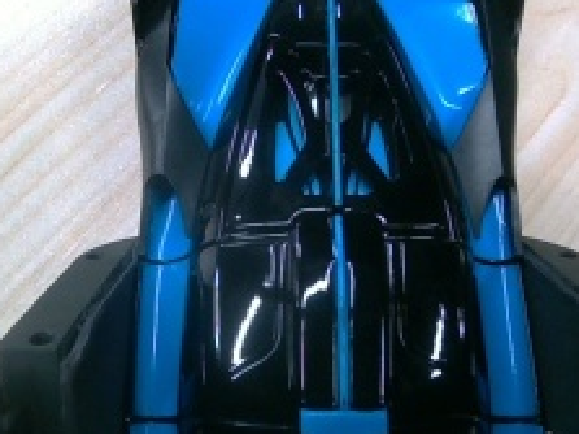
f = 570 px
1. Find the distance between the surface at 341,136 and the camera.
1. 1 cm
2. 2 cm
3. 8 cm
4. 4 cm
3
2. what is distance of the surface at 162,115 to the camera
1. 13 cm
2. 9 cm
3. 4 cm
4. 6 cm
2
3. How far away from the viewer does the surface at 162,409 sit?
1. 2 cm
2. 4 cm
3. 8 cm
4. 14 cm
3
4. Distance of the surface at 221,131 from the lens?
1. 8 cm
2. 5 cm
1
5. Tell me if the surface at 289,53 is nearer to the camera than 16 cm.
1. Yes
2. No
1
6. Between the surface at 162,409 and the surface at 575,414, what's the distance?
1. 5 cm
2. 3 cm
1
